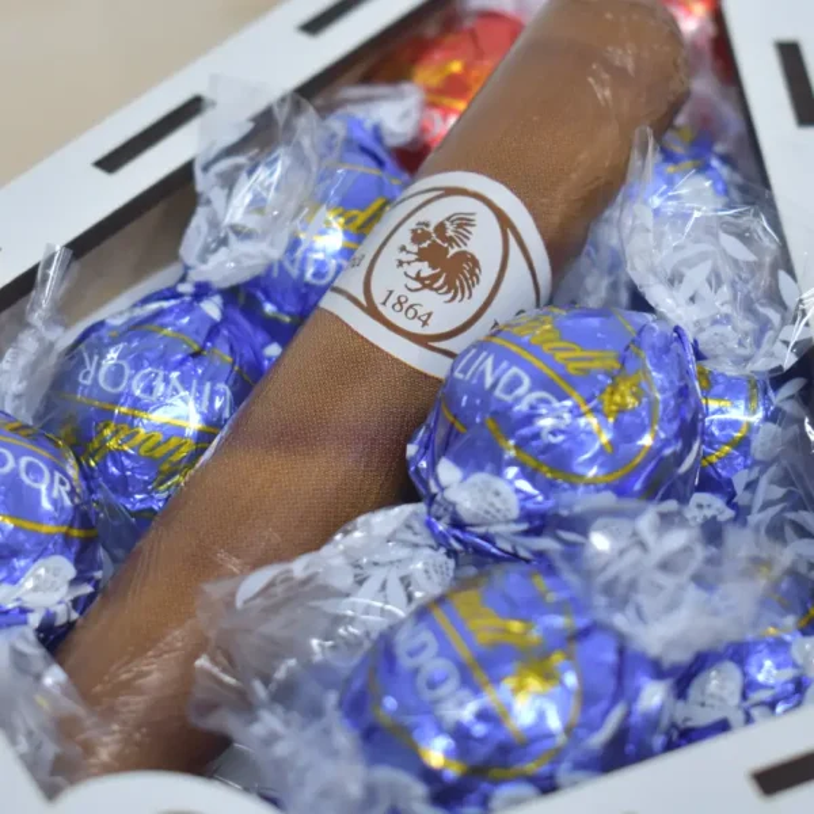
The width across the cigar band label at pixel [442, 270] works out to two centimetres.
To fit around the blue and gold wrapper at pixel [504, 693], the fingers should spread three centimetres.
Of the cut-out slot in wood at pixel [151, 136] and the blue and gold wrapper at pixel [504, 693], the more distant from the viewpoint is the cut-out slot in wood.
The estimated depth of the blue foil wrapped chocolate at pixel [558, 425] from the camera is fifteen centimetres.
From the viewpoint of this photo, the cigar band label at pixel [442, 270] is seventeen centimetres away.
